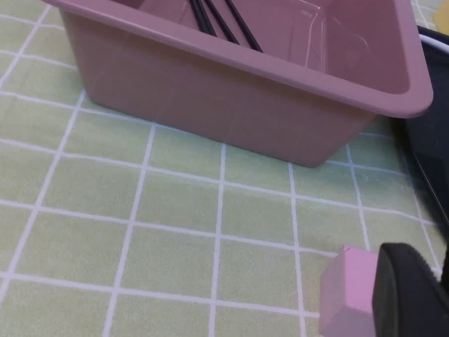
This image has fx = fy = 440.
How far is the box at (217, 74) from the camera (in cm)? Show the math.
Actual size ≈ 20.9 cm
Opposite edges: (81, 74), (429, 74)
Size in pixels = 429 − 81 = 348 px
Distance from the camera = focal length × actual size / size in pixels = 440 × 20.9 / 348 = 26.4 cm
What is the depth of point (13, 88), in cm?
28.7
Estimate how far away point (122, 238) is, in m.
0.24
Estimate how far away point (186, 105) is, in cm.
27.9
